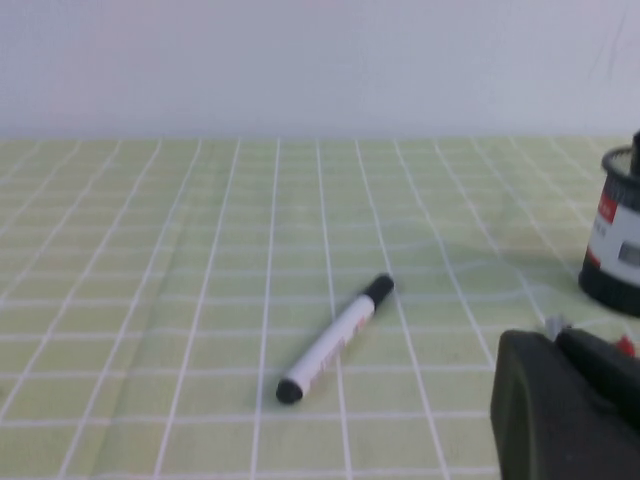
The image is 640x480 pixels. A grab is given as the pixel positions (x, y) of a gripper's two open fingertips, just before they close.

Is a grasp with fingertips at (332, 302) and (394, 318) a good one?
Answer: Yes

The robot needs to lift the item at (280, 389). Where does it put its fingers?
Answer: [[297, 336], [351, 365]]

